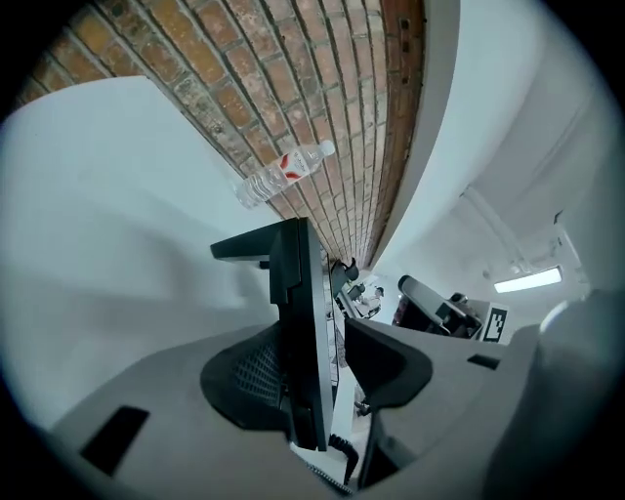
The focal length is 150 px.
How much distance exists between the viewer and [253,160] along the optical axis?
1.169 ft

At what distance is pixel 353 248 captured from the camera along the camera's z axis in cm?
147.0

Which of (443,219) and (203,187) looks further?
(443,219)

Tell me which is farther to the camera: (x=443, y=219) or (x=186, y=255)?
(x=443, y=219)

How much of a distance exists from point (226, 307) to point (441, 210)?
2332 mm

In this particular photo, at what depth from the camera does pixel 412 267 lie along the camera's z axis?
3003 mm

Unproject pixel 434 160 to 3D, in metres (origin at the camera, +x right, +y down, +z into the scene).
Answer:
(0.548, -0.405, 0.502)

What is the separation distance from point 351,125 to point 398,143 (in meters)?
0.307

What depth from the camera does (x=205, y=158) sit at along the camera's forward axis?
0.219m

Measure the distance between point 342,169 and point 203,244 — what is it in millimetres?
560

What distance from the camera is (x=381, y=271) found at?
3.427 m

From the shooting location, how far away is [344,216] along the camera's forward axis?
2.814ft

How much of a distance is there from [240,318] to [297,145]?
1.479ft

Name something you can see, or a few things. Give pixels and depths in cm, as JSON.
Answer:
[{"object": "handset", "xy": [302, 323], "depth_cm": 9.3}]

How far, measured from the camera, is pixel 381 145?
508 mm

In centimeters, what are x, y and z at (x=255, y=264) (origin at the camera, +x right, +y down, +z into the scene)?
(-9.1, 2.3, 21.9)

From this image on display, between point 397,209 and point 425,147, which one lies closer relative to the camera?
point 425,147

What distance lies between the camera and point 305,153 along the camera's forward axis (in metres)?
0.263
